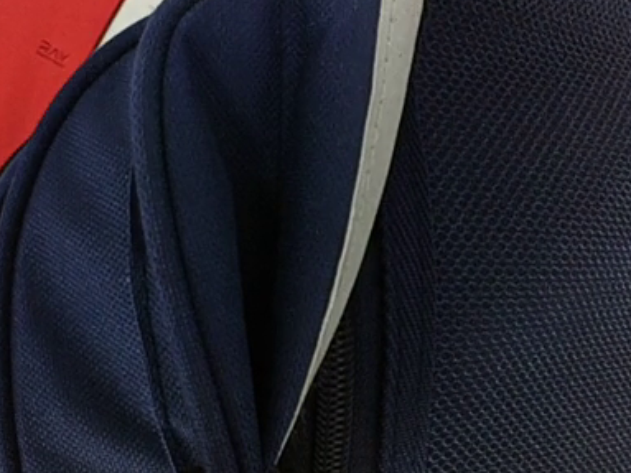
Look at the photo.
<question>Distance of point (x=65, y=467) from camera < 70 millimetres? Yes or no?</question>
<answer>no</answer>
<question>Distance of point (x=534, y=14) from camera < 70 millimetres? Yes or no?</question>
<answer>no</answer>
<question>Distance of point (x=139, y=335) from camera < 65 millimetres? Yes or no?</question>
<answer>no</answer>
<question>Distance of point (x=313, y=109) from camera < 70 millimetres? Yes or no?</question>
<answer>no</answer>
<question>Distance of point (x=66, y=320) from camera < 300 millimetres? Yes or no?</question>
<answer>yes</answer>
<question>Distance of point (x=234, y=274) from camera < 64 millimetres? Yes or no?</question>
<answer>no</answer>
